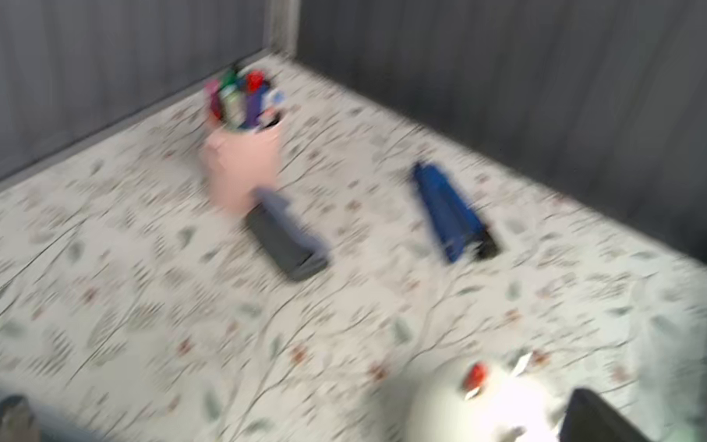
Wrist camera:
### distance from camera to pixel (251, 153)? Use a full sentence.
Seen from the camera, pixel (251, 153) lies at a depth of 22.6 in.

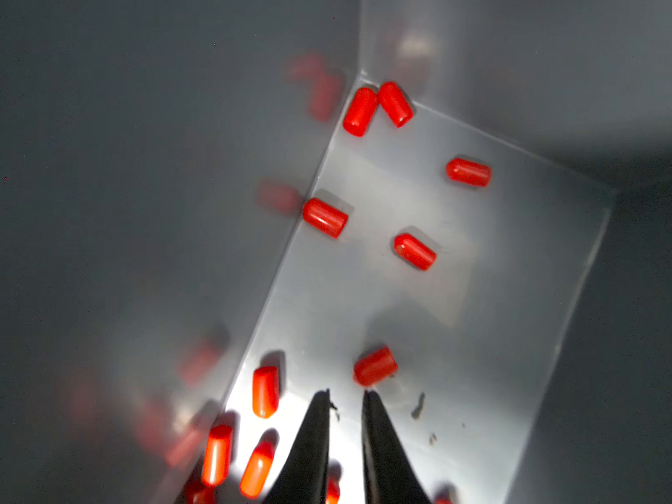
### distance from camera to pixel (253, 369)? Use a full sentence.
Seen from the camera, pixel (253, 369) lies at a depth of 5.0 in.

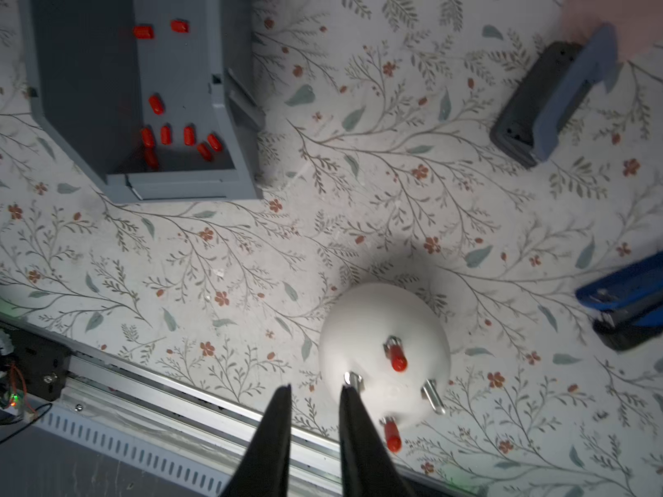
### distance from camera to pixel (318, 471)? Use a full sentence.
Seen from the camera, pixel (318, 471) lies at a depth of 13.9 in.

